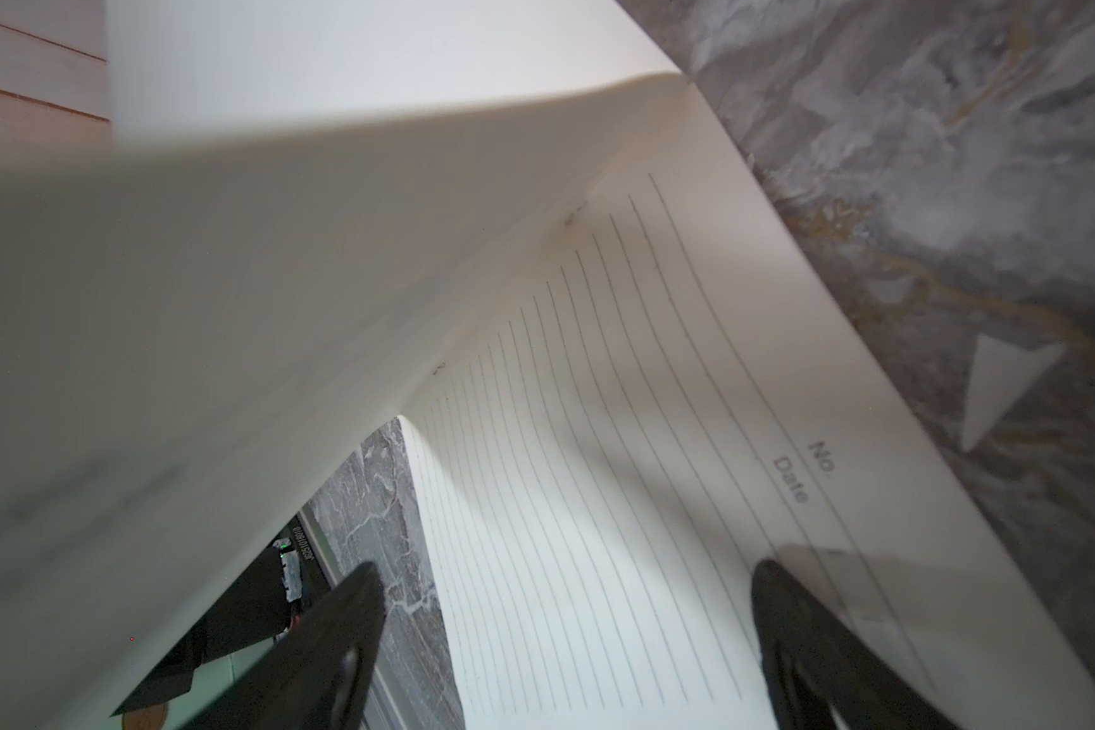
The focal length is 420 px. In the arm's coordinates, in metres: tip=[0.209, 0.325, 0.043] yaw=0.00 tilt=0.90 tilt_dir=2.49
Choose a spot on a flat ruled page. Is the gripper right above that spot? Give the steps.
Flat ruled page: pixel (614, 462)
Where the gripper would land: (657, 543)
Offset right in the image ≈ -0.015 m
Offset up in the image ≈ 0.019 m
Image right, in the arm's axes = (cos(yaw), sin(yaw)) = (cos(0.00), sin(0.00)) = (1.000, 0.000)
Image up, in the arm's axes = (-sin(yaw), cos(yaw)) = (0.000, 1.000)
Move = offset right · image right + offset up · image up = -0.015 · (1.000, 0.000) + 0.019 · (0.000, 1.000) = (-0.015, 0.019) m
Target = tip + move = (0.209, 0.325) + (-0.015, 0.019) = (0.194, 0.344) m
Length of the move = √((-0.015)² + 0.019²) = 0.024 m
Lined up (within 0.02 m)? 0.024 ≥ 0.02, so no
